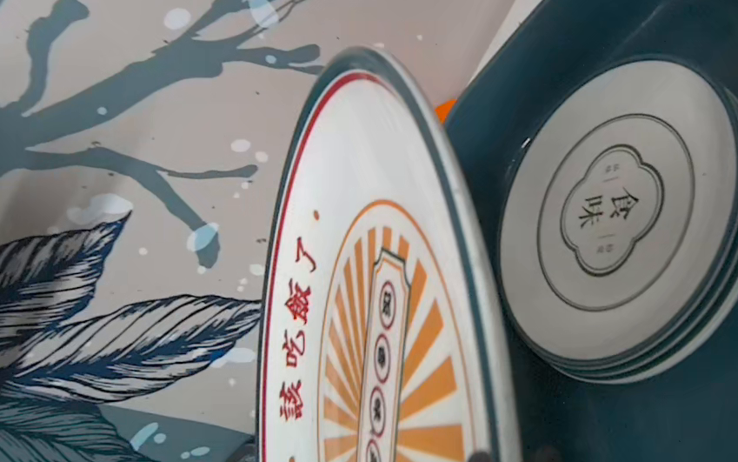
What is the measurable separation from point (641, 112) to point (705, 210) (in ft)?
0.260

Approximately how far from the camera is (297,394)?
22.8 centimetres

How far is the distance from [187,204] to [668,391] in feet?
1.437

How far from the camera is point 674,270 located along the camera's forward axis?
0.275 m

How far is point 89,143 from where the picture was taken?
21.24 inches

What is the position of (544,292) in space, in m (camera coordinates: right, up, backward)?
(0.108, -0.036, -0.353)

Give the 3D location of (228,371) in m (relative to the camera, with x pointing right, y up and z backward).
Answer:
(-0.129, -0.126, -0.659)

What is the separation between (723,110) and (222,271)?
0.477 metres

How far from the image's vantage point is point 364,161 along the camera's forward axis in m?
0.172

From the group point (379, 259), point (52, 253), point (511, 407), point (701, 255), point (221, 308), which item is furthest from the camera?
point (221, 308)

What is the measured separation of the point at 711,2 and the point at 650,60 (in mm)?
67

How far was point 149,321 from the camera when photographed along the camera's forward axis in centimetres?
61.7

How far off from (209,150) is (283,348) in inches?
14.27

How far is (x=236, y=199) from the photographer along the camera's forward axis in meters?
0.591

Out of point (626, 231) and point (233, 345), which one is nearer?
point (626, 231)

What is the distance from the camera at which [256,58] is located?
0.541 metres

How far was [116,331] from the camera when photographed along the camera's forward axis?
613mm

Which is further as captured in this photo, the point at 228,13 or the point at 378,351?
the point at 228,13

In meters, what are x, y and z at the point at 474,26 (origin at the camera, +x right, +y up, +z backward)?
(0.107, 0.195, -0.574)

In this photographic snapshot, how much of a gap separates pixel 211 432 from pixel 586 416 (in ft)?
1.486

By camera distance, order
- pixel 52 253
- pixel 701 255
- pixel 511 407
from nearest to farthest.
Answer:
pixel 511 407, pixel 701 255, pixel 52 253

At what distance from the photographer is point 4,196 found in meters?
0.542

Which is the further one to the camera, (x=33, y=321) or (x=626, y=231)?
(x=33, y=321)
